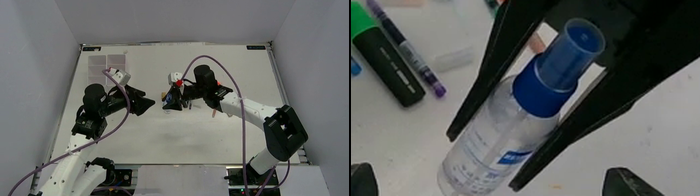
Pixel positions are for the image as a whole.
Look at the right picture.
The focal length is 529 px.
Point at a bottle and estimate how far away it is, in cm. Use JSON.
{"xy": [504, 128], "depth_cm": 21.9}
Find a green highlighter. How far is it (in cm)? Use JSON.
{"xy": [378, 51], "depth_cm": 44.2}
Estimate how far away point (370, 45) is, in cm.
44.2
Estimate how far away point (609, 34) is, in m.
0.23
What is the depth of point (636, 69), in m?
0.20
